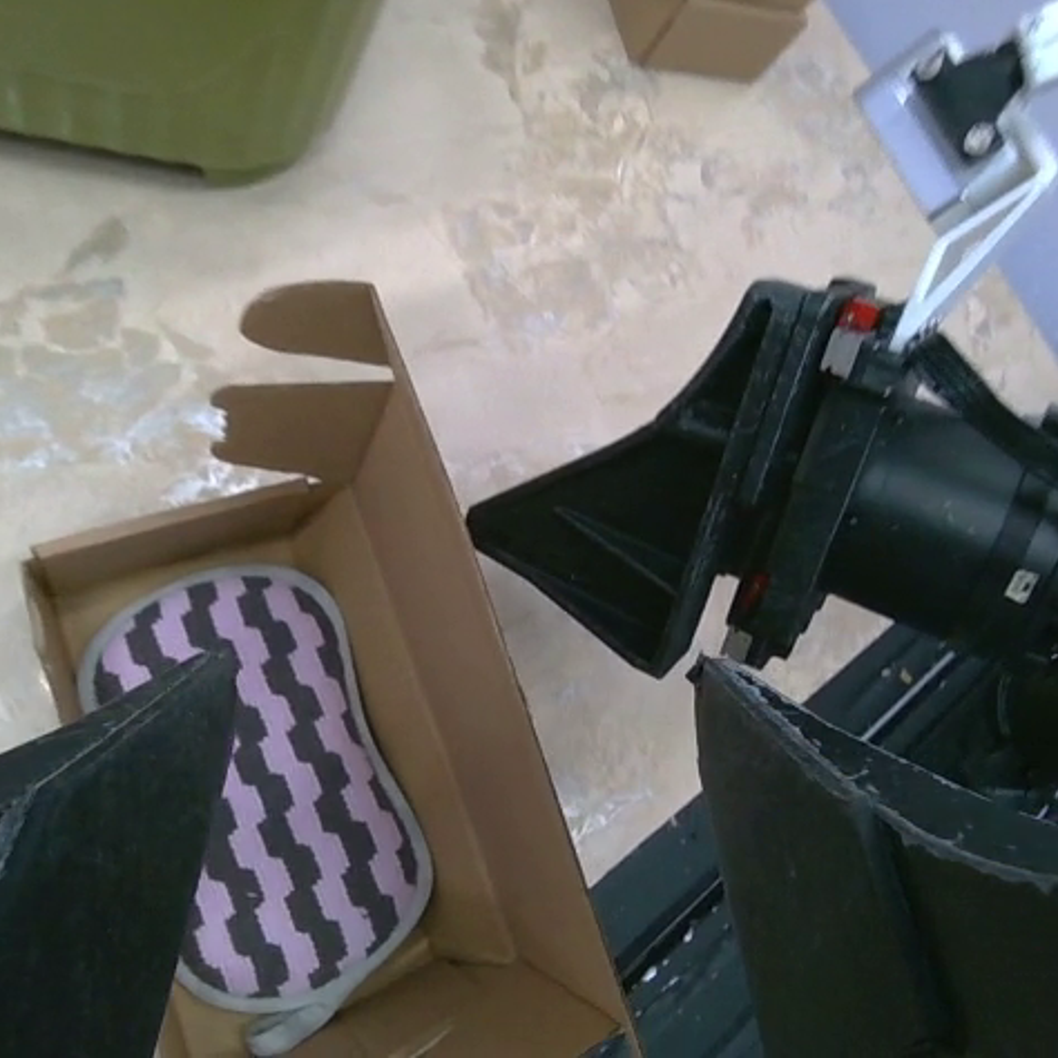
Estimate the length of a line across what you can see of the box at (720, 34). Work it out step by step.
Physical size ≈ 10.7 cm
Edge pixels: (621, 34), (797, 34)
Size in pixels = 797 - 621 = 176 px
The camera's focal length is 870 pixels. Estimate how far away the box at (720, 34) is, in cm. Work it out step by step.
Depth = focal length · physical size / size in pixels = 870 · 10.7 / 176 = 52.9 cm
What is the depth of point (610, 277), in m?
0.46
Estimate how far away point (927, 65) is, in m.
0.18
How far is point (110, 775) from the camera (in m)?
0.10
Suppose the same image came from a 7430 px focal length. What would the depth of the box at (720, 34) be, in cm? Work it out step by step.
Depth = focal length · physical size / size in pixels = 7430 · 10.7 / 176 = 451.7 cm
